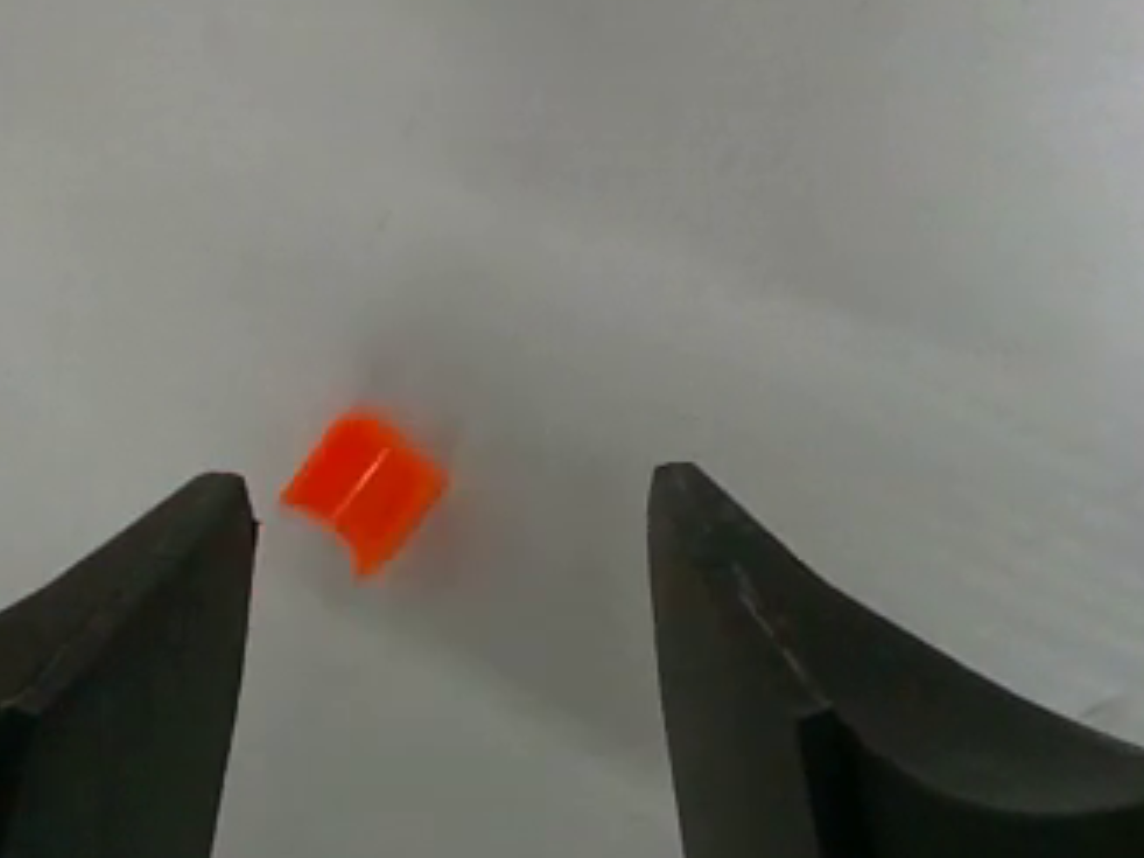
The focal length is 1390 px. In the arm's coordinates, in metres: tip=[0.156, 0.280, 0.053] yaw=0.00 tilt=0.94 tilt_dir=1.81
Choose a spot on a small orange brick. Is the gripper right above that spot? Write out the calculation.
Small orange brick: pixel (365, 492)
Spot straight below the gripper: (544, 469)
Gap right in the picture ≈ -0.023 m
Gap up in the picture ≈ -0.003 m
Picture right, in the arm's axes = (cos(yaw), sin(yaw)) = (cos(0.00), sin(0.00)) = (1.000, 0.000)
Picture up, in the arm's axes = (-sin(yaw), cos(yaw)) = (0.000, 1.000)
Move = gap right * picture right + gap up * picture up = -0.023 * (1.000, 0.000) + (-0.003) * (0.000, 1.000) = (-0.023, -0.003) m
New position = tip + move = (0.156, 0.280) + (-0.023, -0.003) = (0.133, 0.277) m
Distance to move = sqrt((-0.023)^2 + (-0.003)^2) = 0.023 m
Lined up (within 0.02 m)? 0.023 >= 0.02, so no
